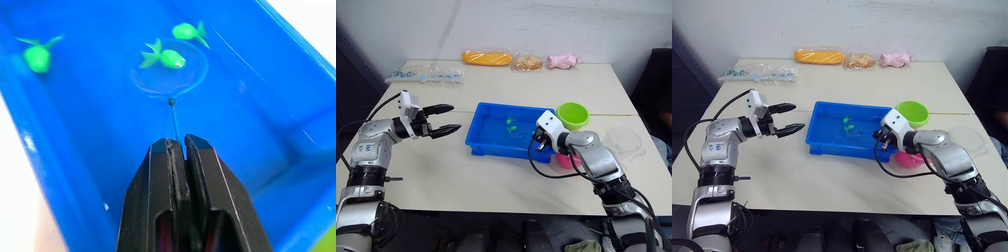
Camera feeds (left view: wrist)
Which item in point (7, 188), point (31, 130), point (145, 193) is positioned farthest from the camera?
point (7, 188)

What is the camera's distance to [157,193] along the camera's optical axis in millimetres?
59

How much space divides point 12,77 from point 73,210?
0.281 feet

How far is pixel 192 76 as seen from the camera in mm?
189

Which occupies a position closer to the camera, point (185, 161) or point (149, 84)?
point (185, 161)

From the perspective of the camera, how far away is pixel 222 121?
177 mm

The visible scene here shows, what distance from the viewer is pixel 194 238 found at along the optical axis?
6.3 centimetres

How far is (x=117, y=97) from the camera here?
0.570 ft

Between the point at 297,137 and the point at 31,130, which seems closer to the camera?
the point at 31,130

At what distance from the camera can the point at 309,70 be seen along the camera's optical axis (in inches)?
5.88

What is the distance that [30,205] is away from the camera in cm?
14.5

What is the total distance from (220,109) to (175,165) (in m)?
0.122

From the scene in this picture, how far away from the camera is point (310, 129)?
0.538 feet

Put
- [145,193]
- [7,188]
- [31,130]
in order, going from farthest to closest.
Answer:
[7,188], [31,130], [145,193]

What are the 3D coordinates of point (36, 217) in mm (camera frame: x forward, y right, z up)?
(142, -93, -65)

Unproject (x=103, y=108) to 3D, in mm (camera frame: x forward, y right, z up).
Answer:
(169, -53, 13)

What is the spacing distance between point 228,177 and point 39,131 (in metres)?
0.097

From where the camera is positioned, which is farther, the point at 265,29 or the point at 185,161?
the point at 265,29

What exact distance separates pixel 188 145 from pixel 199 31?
0.164 metres

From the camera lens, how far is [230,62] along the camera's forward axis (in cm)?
19.7

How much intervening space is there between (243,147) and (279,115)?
0.150ft

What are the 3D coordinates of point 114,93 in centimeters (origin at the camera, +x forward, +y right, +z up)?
(17.5, -4.6, 2.6)

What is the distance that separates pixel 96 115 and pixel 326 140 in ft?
0.592
